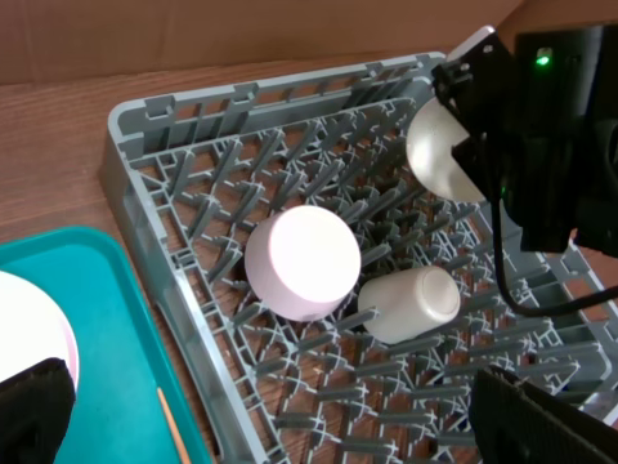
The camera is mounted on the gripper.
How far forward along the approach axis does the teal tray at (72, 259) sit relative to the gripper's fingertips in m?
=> 0.284
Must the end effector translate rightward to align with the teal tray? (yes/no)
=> no
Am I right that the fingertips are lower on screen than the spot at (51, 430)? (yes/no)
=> no
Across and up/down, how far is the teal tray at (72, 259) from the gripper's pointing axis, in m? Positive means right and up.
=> [-0.196, -0.132]
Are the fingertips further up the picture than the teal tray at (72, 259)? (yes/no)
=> no
